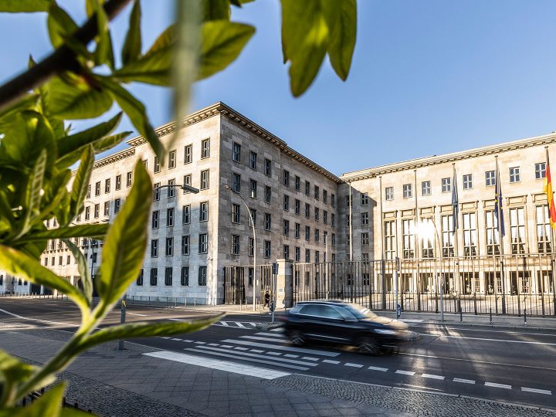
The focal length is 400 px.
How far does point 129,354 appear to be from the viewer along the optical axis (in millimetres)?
12674

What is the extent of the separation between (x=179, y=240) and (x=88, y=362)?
28640 mm

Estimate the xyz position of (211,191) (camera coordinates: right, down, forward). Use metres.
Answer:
(-6.25, -1.64, 37.42)

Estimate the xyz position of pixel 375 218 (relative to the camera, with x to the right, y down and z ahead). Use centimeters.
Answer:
(1311, 129, 5368)

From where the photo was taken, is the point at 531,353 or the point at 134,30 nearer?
the point at 134,30

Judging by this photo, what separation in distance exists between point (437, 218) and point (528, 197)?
9574mm

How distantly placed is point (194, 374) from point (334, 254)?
48.5m

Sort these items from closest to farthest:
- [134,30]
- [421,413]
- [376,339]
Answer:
1. [134,30]
2. [421,413]
3. [376,339]

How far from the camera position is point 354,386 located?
9.37m

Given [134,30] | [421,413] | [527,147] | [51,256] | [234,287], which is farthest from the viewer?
[51,256]

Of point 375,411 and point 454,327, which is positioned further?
point 454,327

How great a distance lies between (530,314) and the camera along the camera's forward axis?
2464cm

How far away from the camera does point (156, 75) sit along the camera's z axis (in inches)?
18.7

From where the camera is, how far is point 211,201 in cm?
3718

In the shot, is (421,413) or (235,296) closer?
(421,413)

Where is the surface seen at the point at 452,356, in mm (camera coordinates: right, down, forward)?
(5648, 4780, 12956)

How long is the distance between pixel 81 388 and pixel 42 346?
22.3ft

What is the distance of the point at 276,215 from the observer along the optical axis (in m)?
44.4

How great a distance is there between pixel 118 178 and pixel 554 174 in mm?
48493

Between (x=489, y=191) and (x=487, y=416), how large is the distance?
1715 inches

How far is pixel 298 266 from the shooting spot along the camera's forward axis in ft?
134

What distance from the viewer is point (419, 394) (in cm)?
889

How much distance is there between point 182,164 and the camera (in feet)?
133
